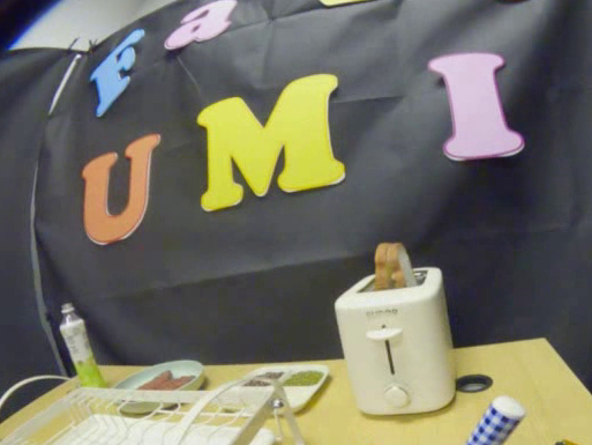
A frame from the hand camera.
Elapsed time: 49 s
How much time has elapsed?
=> 49 seconds have elapsed.
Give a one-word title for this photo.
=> Breakfast
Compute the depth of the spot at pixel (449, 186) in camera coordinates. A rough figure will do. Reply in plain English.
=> Roughly 674 mm.
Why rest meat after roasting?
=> To help it keep its juices
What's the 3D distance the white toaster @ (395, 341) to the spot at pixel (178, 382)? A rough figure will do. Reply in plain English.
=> Best guess: 480 mm.
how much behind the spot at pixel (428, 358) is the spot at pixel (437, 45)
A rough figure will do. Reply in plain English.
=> The spot at pixel (437, 45) is 361 mm farther back.
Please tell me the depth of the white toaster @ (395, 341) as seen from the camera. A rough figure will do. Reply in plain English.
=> Approximately 361 mm.
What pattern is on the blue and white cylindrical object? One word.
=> Checkered
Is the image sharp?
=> No, the image looks somewhat soft and lacks fine detail.
